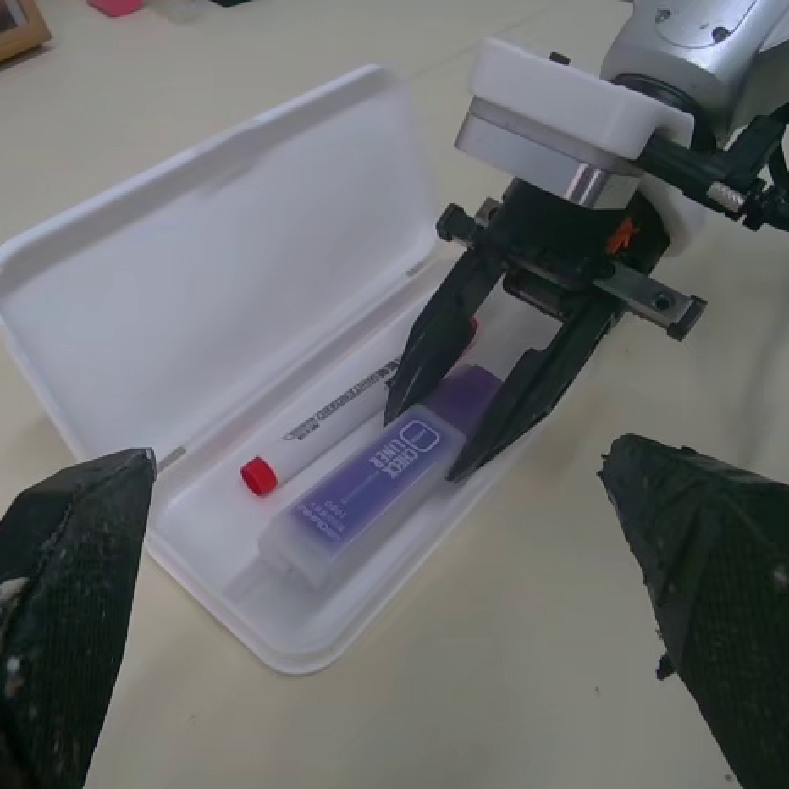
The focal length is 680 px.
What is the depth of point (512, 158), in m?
0.18
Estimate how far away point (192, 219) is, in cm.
23.9
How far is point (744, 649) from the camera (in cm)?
7.0
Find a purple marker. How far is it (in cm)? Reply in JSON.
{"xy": [354, 508], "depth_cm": 22.3}
